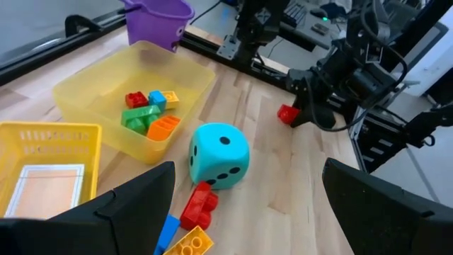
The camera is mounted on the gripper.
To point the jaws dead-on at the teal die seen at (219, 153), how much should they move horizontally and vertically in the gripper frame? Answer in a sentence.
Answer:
Shift 0.024 metres to the left and 0.089 metres down.
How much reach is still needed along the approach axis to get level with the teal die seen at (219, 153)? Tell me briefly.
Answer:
Roughly 0.202 metres.
